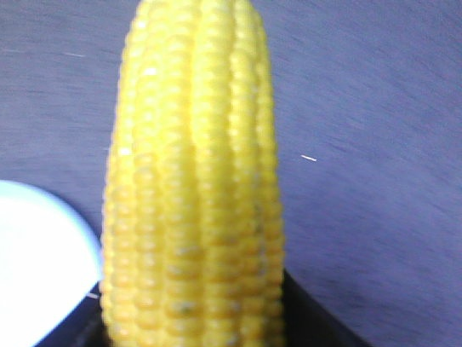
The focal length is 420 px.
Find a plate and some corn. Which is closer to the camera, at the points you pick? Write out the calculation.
Plate: pixel (8, 259), depth ≈ 32.0 cm
Corn: pixel (194, 239), depth ≈ 8.8 cm
Comparison: 8.8 < 32.0
Answer: corn
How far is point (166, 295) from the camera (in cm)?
8.7
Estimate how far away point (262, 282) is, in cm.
9.4
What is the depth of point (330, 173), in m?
0.338
